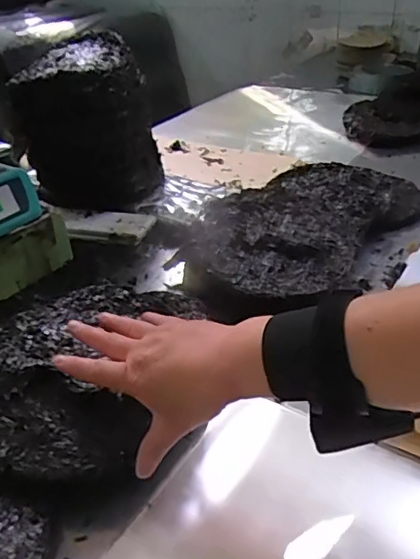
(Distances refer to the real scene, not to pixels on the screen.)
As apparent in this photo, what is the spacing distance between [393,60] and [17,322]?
1.486 metres

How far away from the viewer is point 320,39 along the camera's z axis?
201.6 centimetres

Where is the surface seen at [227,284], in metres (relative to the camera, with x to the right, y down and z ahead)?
(0.021, 0.006, 0.599)

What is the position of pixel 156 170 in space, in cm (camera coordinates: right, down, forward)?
(-9.3, -19.2, 90.8)

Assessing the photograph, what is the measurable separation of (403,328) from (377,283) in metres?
0.413

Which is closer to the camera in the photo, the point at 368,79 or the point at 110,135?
the point at 110,135

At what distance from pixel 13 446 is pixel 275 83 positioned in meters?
1.406

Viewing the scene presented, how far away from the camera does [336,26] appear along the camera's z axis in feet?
6.516

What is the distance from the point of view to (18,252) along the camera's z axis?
0.704 m

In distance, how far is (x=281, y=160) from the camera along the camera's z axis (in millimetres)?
1049

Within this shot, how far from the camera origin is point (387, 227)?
80.1cm

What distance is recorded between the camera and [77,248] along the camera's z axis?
80.1 cm

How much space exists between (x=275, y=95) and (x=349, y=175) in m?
0.744

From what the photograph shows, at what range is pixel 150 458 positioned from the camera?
395 mm

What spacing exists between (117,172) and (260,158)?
0.343 m

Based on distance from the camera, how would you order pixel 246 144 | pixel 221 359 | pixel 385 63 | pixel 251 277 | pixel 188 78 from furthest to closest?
pixel 188 78
pixel 385 63
pixel 246 144
pixel 251 277
pixel 221 359

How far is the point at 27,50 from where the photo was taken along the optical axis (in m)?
1.884

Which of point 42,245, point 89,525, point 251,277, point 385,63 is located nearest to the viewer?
point 89,525

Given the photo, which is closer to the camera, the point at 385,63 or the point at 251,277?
the point at 251,277

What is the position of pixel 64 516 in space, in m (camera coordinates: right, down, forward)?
(-0.114, 0.186, 0.416)

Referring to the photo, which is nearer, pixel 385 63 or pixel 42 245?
pixel 42 245

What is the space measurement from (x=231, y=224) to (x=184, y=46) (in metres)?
2.080

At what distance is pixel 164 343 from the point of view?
401 mm
